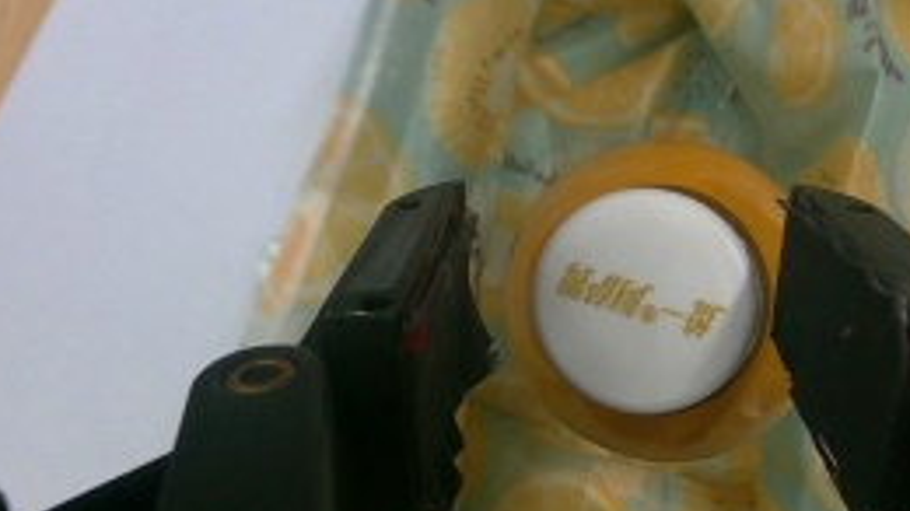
Quick check: is the white cap located at <645, 295> more than 60 millimetres wide?
Answer: no
Horizontal centring check: should the white cap located at <645, 295> move left or right, with the camera held still?
Answer: left
